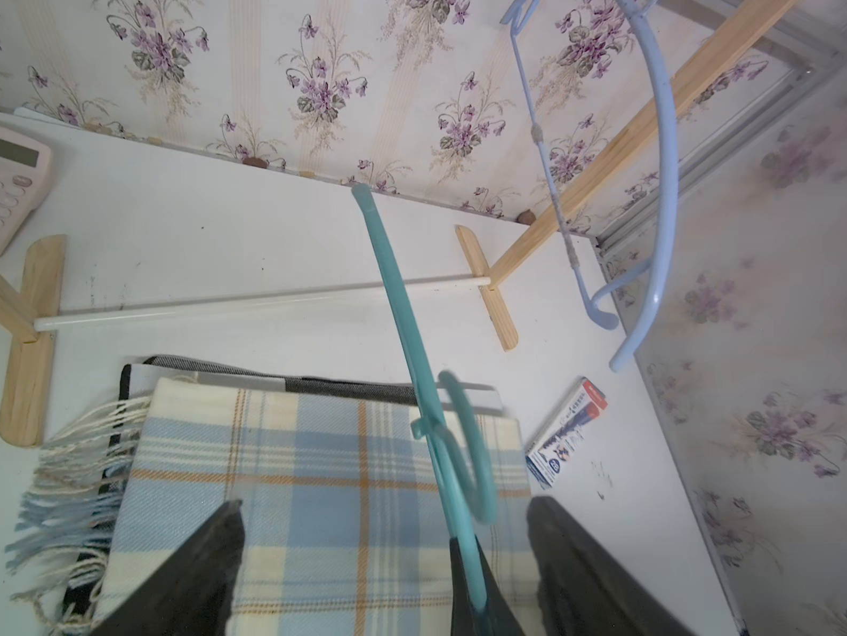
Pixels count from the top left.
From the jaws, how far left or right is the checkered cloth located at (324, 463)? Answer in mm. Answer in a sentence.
Relative to the jaws, the side-to-side position of the checkered cloth is 71 millimetres left.
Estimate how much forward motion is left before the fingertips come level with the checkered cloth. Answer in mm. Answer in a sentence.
Projected onto the approach axis, the distance from the fingertips to the checkered cloth comes to 211 millimetres.
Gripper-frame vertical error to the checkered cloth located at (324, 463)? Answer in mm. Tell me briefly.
Shift 221 millimetres down.
